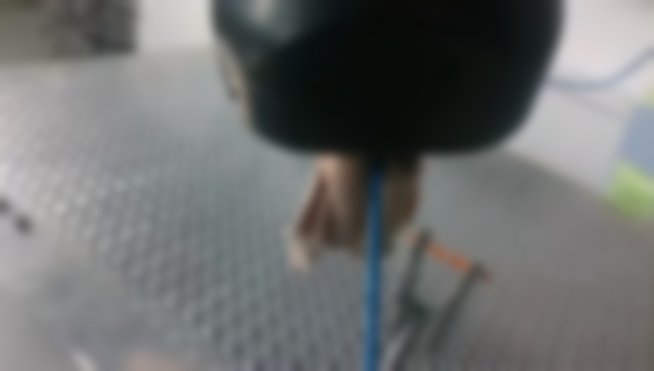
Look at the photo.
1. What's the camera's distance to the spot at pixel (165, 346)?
13.0 in
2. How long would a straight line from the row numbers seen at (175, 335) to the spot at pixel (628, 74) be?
44.8 in
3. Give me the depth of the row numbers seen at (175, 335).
13.4 in
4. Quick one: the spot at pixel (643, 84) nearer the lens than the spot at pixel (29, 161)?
no
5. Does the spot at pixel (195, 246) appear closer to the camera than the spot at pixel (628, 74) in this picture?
yes
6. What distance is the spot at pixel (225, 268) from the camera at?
16.2 in
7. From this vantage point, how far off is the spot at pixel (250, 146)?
23.7 in
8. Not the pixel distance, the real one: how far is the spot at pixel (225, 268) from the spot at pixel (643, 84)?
42.4 in
